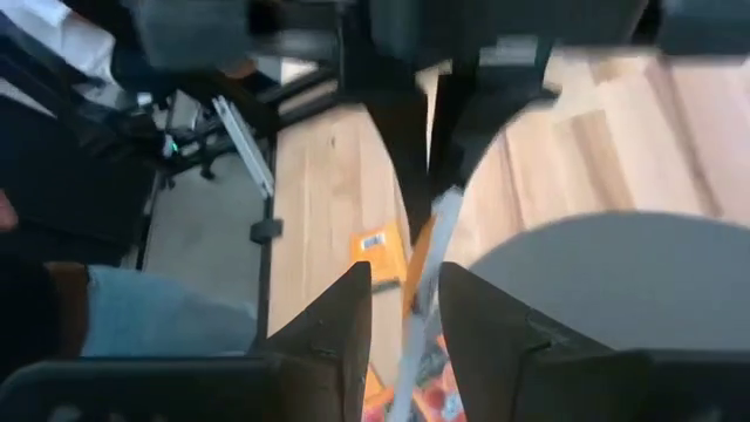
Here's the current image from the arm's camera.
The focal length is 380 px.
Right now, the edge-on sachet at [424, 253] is 41 mm from the gripper tips.
